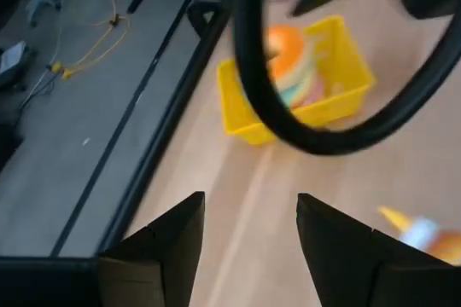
### Answer left or right: which side of the yellow basket at pixel [343, 69] is the hand on in the photo?
left

### After a forward step of 10 centimeters, would the gripper's fingertips sit short of the yellow basket at pixel [343, 69]?
yep

### State whether the donut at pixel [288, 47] appears to the right or left of the fingertips in the image.
right

### Would a 46 centimeters forward shift leave the gripper's fingertips short of the donut?
nope

